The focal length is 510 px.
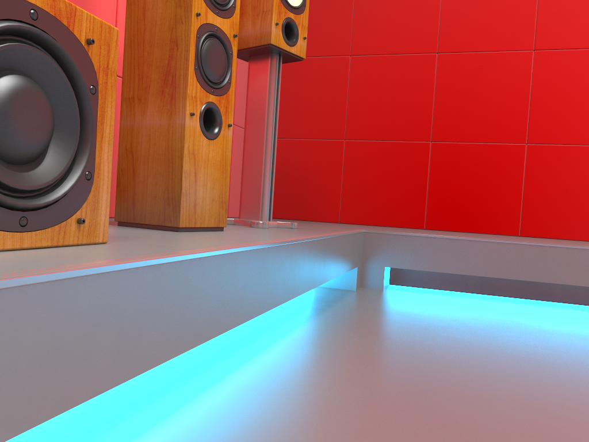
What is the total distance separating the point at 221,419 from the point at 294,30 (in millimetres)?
1488

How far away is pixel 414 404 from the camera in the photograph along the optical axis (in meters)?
0.90

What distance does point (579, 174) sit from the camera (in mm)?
2670

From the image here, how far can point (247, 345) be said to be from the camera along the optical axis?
120cm

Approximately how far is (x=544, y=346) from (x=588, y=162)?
1.67 meters

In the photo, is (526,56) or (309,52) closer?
(526,56)

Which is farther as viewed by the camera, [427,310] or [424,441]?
[427,310]

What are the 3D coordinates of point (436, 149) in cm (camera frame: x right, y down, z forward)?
(80, -41, 289)

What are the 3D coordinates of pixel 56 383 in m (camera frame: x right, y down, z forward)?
(-0.25, 0.17, 0.53)

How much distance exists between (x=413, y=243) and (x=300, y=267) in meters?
0.95

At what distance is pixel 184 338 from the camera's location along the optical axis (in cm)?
77

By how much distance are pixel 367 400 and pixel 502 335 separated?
75cm

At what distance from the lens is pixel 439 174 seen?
9.46 ft

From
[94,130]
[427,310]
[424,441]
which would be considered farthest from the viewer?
[427,310]

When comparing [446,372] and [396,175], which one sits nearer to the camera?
[446,372]

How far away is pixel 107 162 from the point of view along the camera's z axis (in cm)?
85

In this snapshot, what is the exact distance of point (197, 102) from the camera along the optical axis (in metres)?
1.31

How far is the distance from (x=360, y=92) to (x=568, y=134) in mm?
1146

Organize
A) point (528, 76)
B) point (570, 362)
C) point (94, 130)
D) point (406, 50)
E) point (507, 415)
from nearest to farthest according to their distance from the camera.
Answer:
point (94, 130)
point (507, 415)
point (570, 362)
point (528, 76)
point (406, 50)

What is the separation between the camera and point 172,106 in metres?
1.29

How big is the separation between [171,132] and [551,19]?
2348 mm

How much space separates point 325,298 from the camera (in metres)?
1.89

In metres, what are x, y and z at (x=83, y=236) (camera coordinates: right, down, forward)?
(-0.33, 0.02, 0.80)
